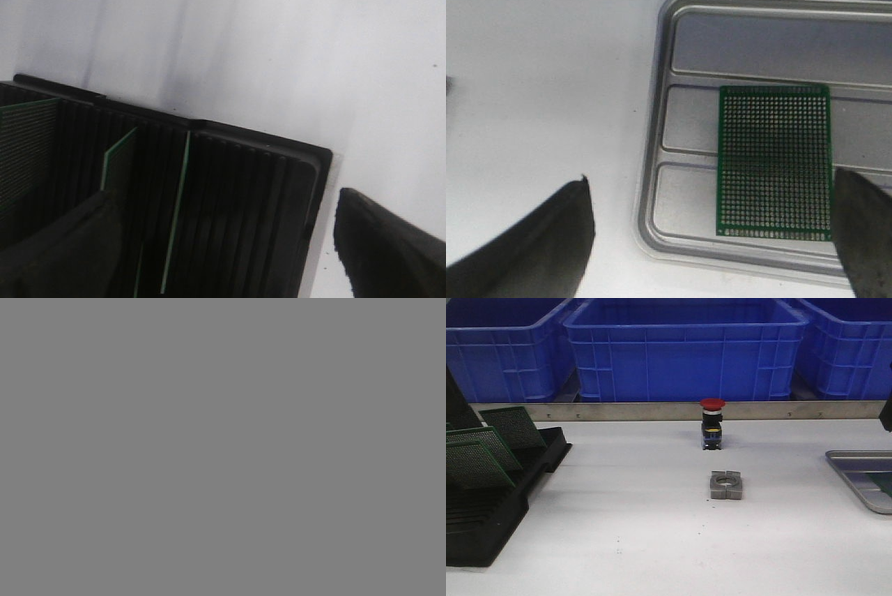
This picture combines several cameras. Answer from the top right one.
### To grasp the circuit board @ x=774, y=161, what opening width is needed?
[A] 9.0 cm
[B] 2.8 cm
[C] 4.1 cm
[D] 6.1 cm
[D] 6.1 cm

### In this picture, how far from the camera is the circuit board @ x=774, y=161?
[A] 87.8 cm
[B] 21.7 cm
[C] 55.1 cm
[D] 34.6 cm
[B] 21.7 cm

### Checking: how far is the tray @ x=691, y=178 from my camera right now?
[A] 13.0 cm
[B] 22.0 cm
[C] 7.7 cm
[B] 22.0 cm

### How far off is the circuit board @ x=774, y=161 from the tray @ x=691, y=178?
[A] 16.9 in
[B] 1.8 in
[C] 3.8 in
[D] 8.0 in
[B] 1.8 in

